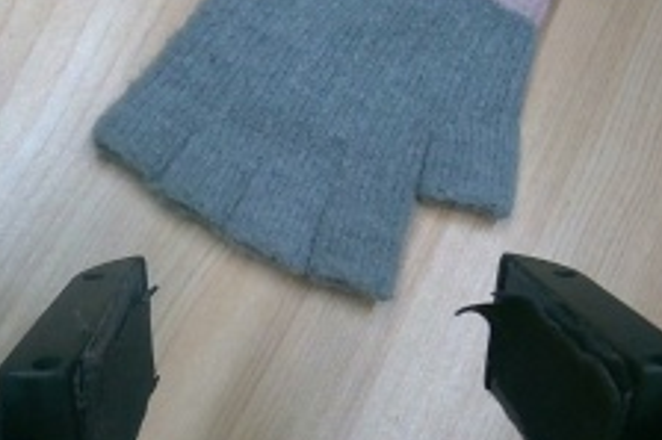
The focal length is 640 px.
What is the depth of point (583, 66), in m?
0.213
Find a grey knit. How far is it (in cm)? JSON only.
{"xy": [320, 104], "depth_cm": 19.2}
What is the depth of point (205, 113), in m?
0.184
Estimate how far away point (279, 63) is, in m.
0.195
